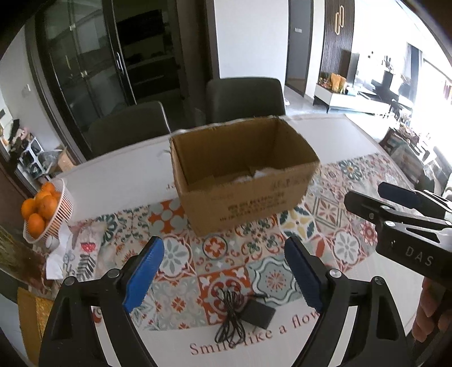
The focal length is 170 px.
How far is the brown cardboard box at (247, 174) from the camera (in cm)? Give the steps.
Real span ≈ 20.2 cm
Opposite edges: (231, 122), (261, 217)
Span in the image = sqrt((261 - 231)^2 + (217 - 122)^2) = 100 px
Depth = focal length * real span / span in the image = 170 * 20.2 / 100 = 34.3 cm
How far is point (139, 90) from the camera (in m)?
2.545
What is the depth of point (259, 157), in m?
0.420
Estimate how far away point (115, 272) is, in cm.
6.9
